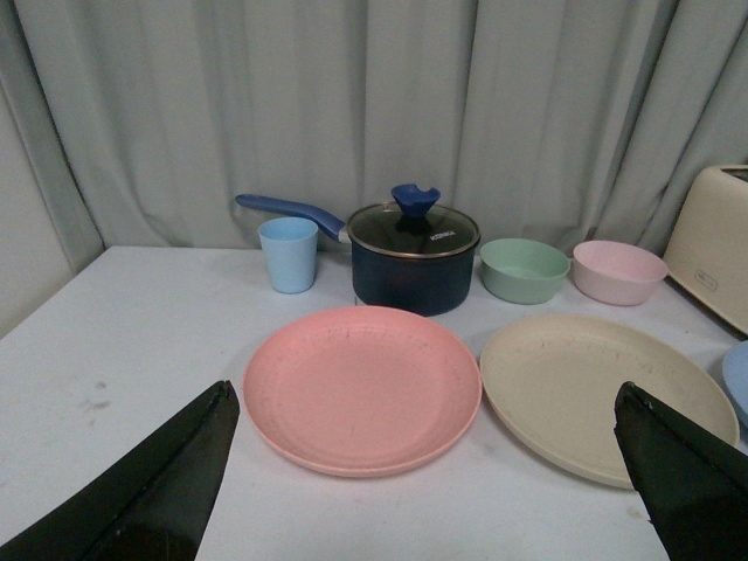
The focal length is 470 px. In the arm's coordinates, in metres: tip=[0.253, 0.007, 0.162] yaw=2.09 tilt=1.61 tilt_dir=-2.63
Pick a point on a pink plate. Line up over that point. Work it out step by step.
Pink plate: pixel (359, 390)
Where the gripper would land: below the image
Error right in the image ≈ -0.012 m
Error up in the image ≈ 0.281 m
Image right, in the arm's axes = (cos(yaw), sin(yaw)) = (cos(2.09), sin(2.09)) = (-0.496, 0.868)
Image up, in the arm's axes = (-sin(yaw), cos(yaw)) = (-0.868, -0.496)
Move = error right · image right + error up · image up = -0.012 · (-0.496, 0.868) + 0.281 · (-0.868, -0.496) = (-0.238, -0.150) m
Goal = tip + move = (0.253, 0.007) + (-0.238, -0.150) = (0.015, -0.143) m
Length of the move = √((-0.238)² + (-0.150)²) = 0.281 m
Lined up to begin with (within 0.02 m)? 0.281 ≥ 0.02, so no
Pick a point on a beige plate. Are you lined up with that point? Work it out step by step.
Beige plate: pixel (554, 371)
Where the gripper would land: below the image
Error right in the image ≈ 0.193 m
Error up in the image ≈ 0.311 m
Image right, in the arm's axes = (cos(yaw), sin(yaw)) = (cos(2.09), sin(2.09)) = (-0.496, 0.868)
Image up, in the arm's axes = (-sin(yaw), cos(yaw)) = (-0.868, -0.496)
Move = error right · image right + error up · image up = 0.193 · (-0.496, 0.868) + 0.311 · (-0.868, -0.496) = (-0.366, 0.013) m
Goal = tip + move = (0.253, 0.007) + (-0.366, 0.013) = (-0.113, 0.020) m
Length of the move = √((-0.366)² + 0.013²) = 0.366 m
Lined up (within 0.02 m)? 0.366 ≥ 0.02, so no
